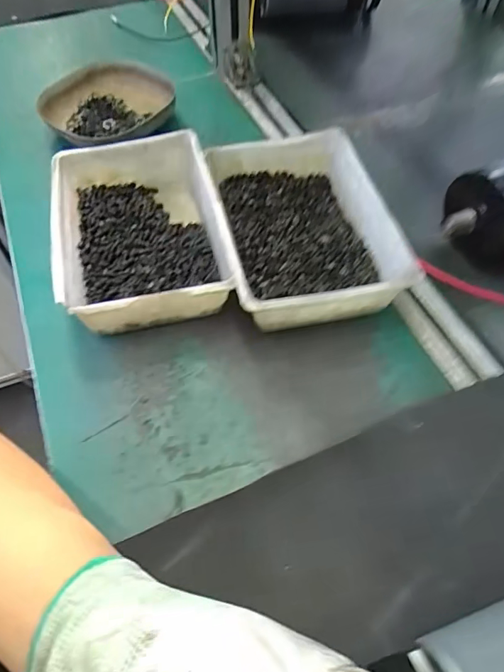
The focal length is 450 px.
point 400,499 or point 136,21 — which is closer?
point 400,499

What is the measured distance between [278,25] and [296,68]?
0.233 feet

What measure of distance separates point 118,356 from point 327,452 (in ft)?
0.604

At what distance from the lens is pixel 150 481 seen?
1.031ft

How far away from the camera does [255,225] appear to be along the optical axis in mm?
410

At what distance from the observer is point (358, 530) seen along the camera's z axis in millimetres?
293

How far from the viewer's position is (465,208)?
0.388m

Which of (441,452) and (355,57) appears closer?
(441,452)

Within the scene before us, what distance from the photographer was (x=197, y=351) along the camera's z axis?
14.56 inches

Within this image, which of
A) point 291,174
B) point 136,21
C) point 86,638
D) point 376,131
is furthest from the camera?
point 136,21

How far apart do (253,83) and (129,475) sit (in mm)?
510

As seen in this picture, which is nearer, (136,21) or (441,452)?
(441,452)

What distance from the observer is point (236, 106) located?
0.587 meters

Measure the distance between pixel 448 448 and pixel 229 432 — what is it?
0.155m

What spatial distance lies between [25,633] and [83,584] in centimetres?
5.2

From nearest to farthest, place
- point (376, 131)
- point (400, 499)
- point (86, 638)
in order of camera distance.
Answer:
point (86, 638) → point (400, 499) → point (376, 131)

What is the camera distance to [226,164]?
440mm

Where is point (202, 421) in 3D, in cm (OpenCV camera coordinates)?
(-3.7, 6.4, 33.8)

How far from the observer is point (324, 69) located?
28.26 inches

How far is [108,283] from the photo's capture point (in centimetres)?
38.3

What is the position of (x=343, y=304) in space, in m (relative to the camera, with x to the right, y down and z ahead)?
(0.071, -0.024, 0.348)

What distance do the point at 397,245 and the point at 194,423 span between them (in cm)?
21.7

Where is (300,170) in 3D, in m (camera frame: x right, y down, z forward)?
(0.049, -0.167, 0.455)
